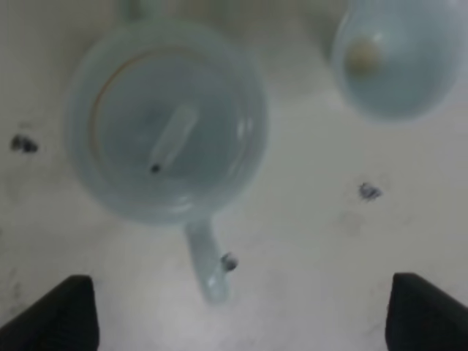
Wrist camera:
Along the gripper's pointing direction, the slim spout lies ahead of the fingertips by 2.9 centimeters.
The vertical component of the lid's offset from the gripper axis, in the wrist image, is 3.8 centimeters up.
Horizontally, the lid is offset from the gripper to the left.
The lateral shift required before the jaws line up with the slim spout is 1.4 centimeters to the left.
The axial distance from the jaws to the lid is 2.3 centimeters.
